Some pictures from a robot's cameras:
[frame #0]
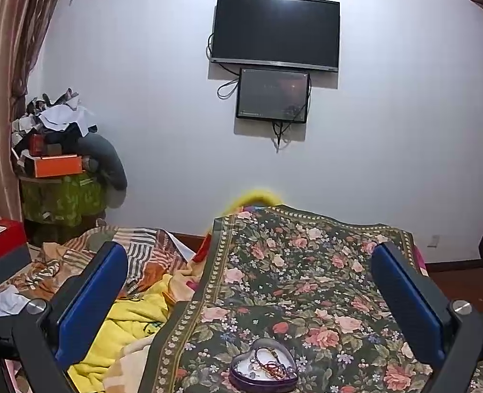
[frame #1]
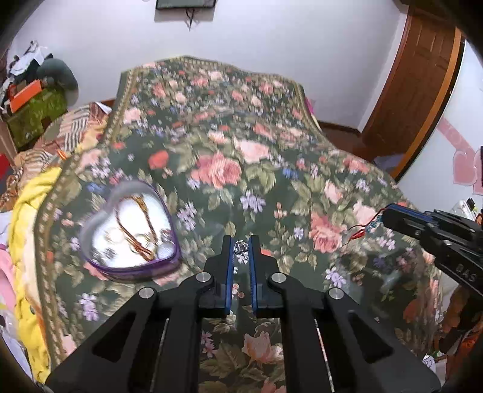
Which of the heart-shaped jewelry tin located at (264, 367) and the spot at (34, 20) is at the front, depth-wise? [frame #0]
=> The heart-shaped jewelry tin located at (264, 367)
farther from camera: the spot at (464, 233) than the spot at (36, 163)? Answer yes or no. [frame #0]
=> Yes
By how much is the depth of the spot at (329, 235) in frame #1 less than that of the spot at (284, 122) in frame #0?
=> 1.35 metres
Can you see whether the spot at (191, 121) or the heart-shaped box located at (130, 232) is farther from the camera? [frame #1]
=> The spot at (191, 121)
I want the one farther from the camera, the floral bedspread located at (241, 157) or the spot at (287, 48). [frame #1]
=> The spot at (287, 48)
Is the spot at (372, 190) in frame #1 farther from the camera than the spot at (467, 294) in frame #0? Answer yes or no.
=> No
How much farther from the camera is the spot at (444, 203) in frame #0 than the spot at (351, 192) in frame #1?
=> 1.39 metres
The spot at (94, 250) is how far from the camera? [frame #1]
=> 0.12 metres
